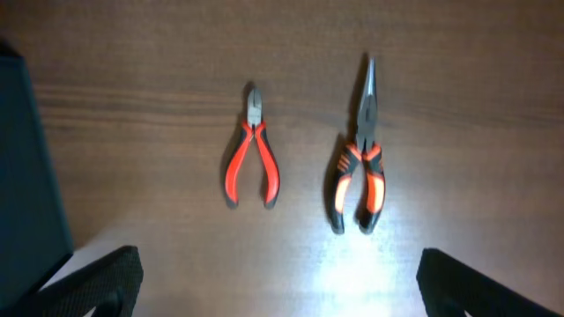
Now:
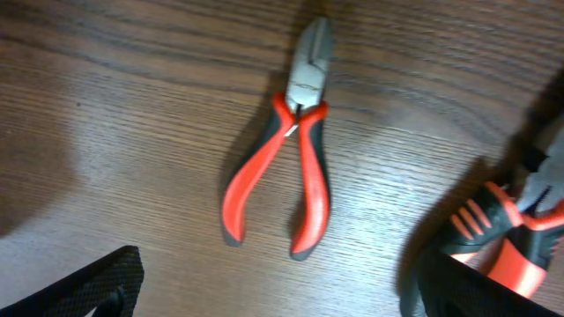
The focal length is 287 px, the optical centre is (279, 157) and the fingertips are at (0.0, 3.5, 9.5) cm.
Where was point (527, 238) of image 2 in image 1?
[368, 165]
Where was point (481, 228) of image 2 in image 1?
[347, 165]
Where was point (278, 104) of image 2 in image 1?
[244, 125]
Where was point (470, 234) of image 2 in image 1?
[345, 170]
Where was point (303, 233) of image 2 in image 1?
[268, 191]
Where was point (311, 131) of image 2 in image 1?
[261, 135]
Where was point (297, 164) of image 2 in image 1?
[258, 156]
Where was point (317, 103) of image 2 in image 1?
[260, 122]
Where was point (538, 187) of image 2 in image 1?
[361, 139]
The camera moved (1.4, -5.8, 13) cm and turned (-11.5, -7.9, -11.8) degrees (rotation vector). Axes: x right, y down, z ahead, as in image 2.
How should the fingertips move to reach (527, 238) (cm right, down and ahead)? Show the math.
In image 1: (368, 165)
Lens distortion: small
Without the rotation = (368, 165) rotated by (11.5, 7.9, 11.8) degrees = (417, 130)
Shift in x = 417 - 527 = -110 px
Pixels from centre = 417 - 279 = 138 px
Depth = (focal length × move right - pixels from centre × move ahead) / shift = (287 × 1.4 - 138 × 13) / (-110) = (401.8 - 1794) / (-110) = -1392.2 / (-110) = 12.7 cm
Right of the camera = (x - centre x) × depth / focal length = (527 - 279) × 12.7 / 287 = 11.0 cm
Down from the camera = (y - centre y) × depth / focal length = (238 - 157) × 12.7 / 287 = 3.6 cm
Offset = (right, down, depth) - fingertips = (11.0, 3.6, 12.7) - (0.0, 3.5, 9.5) = (11.0, 0.1, 3.2) cm
Is that point where the fingertips would close? no
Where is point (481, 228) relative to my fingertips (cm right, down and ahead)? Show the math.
In image 1: (347, 165)
Lens distortion: small
Without the rotation = (347, 165) rotated by (11.5, 7.9, 11.8) degrees = (394, 125)
Shift in y = 125 - 228 = -103 px
Pixels from centre = 125 - 157 = -32 px
Depth = (focal length × move down - pixels from centre × move ahead) / shift = (287 × (-5.8) - (-32) × 13) / (-103) = (-1664.6 - (-416)) / (-103) = -1248.6 / (-103) = 12.1 cm
Right of the camera ≈ 8.7 cm
Down from the camera ≈ 3.0 cm
Offset = (right, down, depth) - fingertips = (8.7, 3.0, 12.1) - (0.0, 3.5, 9.5) = (8.7, -0.5, 2.6) cm
Is that point where the fingertips would close? no
